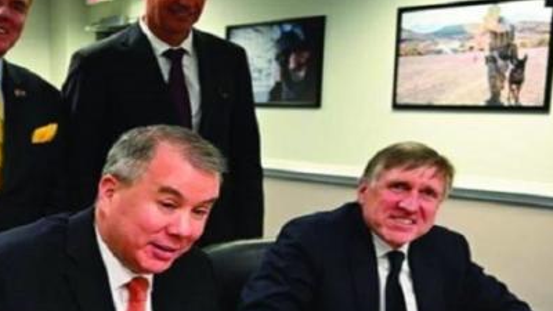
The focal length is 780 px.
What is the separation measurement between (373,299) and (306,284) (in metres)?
0.17

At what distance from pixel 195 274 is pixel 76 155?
961mm

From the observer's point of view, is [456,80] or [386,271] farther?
[456,80]

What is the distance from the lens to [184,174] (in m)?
1.35

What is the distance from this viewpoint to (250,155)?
2661 millimetres

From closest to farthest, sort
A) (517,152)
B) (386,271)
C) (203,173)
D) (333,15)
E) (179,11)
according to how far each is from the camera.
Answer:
(203,173)
(386,271)
(179,11)
(517,152)
(333,15)

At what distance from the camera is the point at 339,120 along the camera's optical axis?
5.98m

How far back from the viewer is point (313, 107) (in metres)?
6.15

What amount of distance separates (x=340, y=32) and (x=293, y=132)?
0.86m

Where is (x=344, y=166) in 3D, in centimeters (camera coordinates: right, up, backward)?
(50, -9, -595)

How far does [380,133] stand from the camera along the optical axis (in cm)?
571

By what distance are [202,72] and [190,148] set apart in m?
1.18

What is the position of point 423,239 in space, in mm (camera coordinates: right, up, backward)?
(370, -218, -2053)

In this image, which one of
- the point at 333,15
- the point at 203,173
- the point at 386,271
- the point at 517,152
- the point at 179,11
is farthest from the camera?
the point at 333,15

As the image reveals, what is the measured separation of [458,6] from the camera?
5264 millimetres

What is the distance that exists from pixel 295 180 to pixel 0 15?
4214 millimetres

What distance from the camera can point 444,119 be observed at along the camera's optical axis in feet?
17.5

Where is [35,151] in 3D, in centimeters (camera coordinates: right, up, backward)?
(-71, 2, -225)

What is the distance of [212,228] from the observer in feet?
8.40

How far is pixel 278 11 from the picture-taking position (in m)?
6.40

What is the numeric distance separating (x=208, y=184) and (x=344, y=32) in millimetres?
4670

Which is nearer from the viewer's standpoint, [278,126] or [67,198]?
[67,198]

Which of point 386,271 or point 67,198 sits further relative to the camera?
point 67,198
